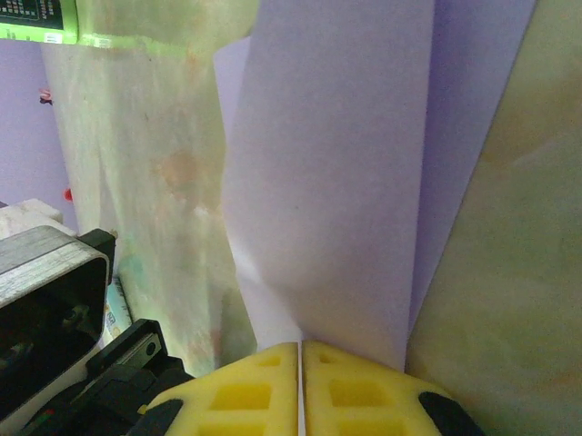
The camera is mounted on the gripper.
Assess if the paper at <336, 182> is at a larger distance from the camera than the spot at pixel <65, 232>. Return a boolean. False
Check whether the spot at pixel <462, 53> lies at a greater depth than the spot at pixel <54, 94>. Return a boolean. False
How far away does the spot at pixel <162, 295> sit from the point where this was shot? 8.9 in
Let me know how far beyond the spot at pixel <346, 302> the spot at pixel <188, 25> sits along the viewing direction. 1.9 in
